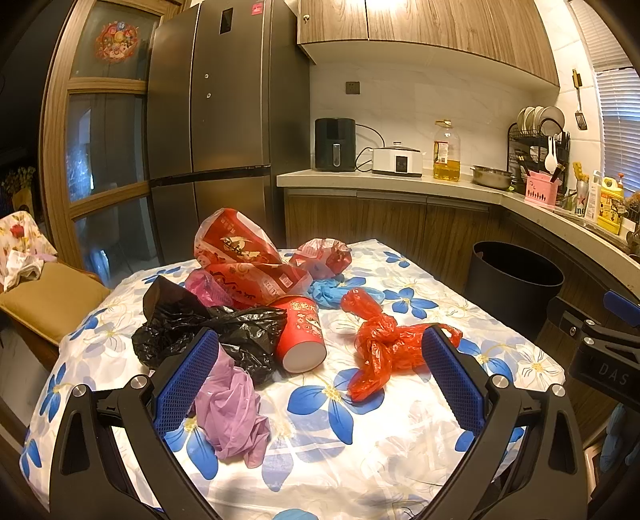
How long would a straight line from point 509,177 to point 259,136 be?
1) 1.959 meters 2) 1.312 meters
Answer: 2) 1.312 meters
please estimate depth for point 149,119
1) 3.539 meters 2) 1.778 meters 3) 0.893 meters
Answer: 3) 0.893 meters
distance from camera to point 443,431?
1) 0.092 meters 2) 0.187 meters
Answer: 2) 0.187 meters
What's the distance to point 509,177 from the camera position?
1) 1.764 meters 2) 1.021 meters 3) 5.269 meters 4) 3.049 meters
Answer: 2) 1.021 meters
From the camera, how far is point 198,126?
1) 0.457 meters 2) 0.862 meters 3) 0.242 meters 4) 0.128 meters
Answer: 2) 0.862 meters
